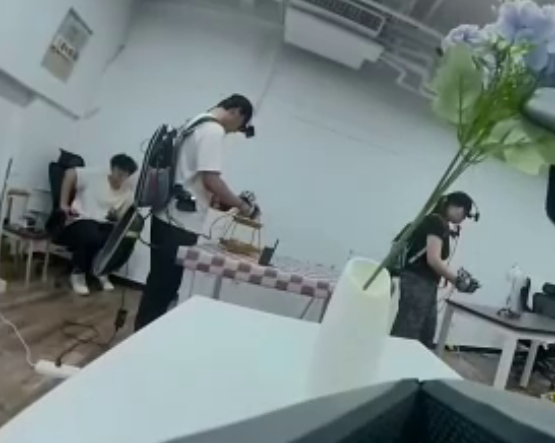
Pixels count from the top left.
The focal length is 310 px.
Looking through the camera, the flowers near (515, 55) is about 17cm away.
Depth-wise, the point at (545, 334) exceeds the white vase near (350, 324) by 93cm.
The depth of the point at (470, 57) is 20cm.
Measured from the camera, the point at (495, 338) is 304cm away.
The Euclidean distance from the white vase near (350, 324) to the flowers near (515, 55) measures 28cm.
